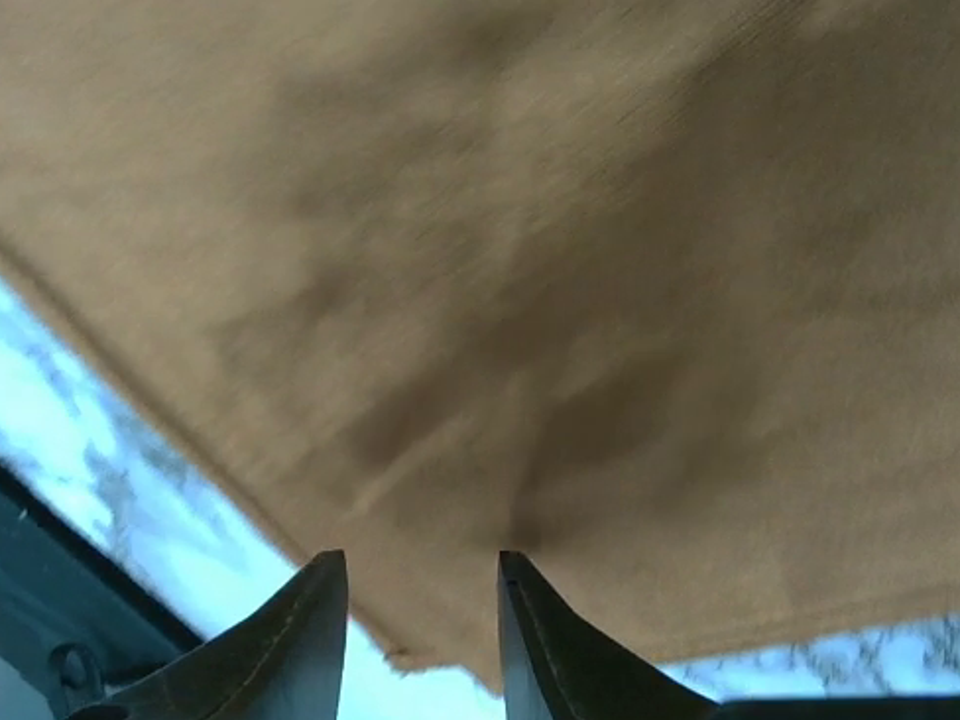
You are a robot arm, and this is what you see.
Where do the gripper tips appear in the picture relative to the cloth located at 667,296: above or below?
Below

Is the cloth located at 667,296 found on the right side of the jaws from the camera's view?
Yes

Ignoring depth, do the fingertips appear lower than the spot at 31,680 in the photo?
No

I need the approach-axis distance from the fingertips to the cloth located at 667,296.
About 1.0 centimetres

